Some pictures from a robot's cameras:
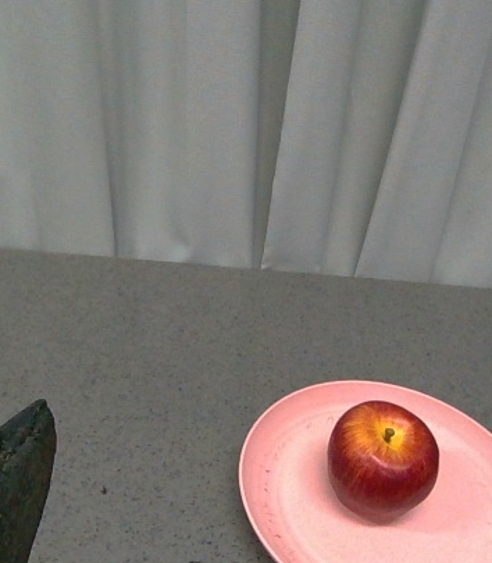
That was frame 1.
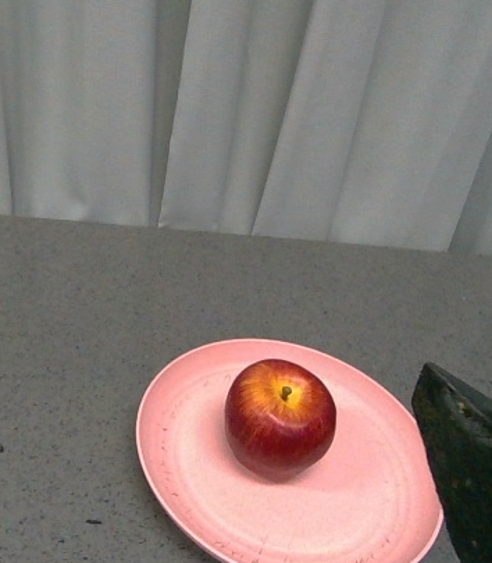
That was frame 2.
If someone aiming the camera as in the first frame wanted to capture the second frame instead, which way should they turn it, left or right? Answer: right
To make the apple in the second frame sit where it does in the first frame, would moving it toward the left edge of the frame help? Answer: no
